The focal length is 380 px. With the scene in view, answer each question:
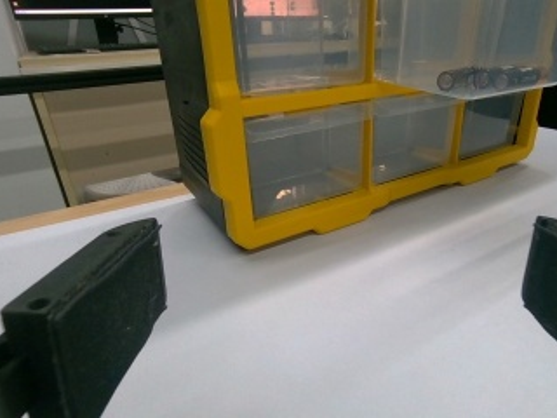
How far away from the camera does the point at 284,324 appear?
9.24 inches

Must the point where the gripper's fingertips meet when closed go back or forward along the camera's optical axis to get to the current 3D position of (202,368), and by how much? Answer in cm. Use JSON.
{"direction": "forward", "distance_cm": 9.6}

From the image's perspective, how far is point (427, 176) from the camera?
0.379 meters

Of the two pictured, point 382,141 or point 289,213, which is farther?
point 382,141

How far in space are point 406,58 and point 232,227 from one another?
6.95 inches

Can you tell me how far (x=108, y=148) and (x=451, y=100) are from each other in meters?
1.211

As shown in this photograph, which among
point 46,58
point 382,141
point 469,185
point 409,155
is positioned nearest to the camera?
point 382,141

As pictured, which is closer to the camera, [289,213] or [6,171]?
[289,213]

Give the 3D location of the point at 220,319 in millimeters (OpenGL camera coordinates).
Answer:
(-37, -71, -243)

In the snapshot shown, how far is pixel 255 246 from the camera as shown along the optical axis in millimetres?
299

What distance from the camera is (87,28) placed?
163.5 centimetres

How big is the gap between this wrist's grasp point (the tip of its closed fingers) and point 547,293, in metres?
0.056

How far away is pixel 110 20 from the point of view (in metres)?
1.565

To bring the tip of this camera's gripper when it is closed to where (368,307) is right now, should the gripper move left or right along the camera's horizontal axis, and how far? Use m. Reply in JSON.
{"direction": "right", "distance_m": 0.042}

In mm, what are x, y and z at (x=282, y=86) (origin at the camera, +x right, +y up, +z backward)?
(4, 90, -277)

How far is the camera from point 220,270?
29.3 centimetres

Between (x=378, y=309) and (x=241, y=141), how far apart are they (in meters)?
0.145

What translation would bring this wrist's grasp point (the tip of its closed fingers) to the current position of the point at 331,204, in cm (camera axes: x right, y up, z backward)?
(3.0, 1.1, -21.5)

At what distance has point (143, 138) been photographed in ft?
4.417

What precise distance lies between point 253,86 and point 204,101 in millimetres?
37

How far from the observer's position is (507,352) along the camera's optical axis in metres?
0.200

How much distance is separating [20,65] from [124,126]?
1.049ft

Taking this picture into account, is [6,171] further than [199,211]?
Yes

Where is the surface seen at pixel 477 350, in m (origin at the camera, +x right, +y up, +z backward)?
(0.111, -0.079, -0.203)

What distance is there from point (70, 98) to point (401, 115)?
118.2 cm

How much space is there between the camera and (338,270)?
281 millimetres

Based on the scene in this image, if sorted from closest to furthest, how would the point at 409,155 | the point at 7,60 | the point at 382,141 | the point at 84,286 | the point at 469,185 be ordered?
the point at 84,286, the point at 382,141, the point at 409,155, the point at 469,185, the point at 7,60
